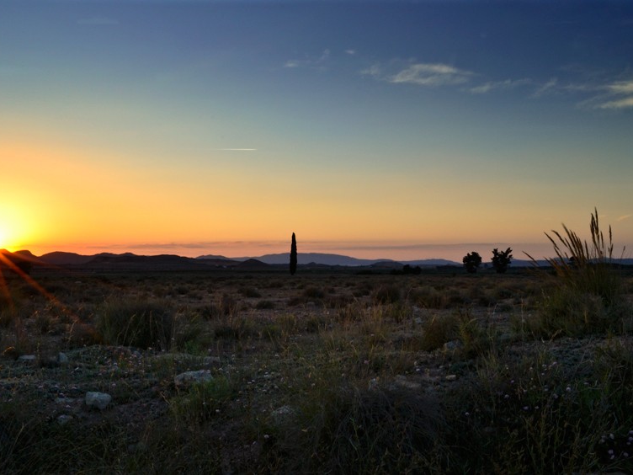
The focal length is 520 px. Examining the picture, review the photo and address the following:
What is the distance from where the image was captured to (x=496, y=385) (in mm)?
4687

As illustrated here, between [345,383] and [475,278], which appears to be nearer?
[345,383]

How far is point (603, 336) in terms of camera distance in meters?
6.49

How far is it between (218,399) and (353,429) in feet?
5.96

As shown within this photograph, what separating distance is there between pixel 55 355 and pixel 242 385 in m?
3.65

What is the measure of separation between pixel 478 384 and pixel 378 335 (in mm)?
3370

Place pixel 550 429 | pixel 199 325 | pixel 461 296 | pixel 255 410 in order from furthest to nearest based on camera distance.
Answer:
pixel 461 296
pixel 199 325
pixel 255 410
pixel 550 429

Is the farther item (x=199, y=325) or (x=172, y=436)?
(x=199, y=325)

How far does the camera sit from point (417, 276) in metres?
54.8

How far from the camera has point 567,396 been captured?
439 centimetres

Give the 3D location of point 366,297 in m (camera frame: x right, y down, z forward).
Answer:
(2.25, 2.71, 23.24)

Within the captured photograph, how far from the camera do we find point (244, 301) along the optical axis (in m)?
21.7

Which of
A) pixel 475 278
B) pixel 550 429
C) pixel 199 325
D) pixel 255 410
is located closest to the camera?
pixel 550 429

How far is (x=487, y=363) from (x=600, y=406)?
1.08m

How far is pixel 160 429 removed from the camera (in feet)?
15.4

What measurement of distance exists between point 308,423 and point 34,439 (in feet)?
8.26

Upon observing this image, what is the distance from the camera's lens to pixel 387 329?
8899 mm

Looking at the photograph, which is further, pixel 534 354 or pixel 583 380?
pixel 534 354

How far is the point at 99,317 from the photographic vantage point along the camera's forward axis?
35.4 feet

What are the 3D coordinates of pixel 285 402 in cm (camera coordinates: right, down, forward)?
(-29, 160, 501)

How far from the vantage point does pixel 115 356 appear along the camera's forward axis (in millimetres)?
8015

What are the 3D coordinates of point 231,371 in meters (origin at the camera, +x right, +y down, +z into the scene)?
(-1.04, 1.66, 6.43)

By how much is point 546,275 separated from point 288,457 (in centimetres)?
603
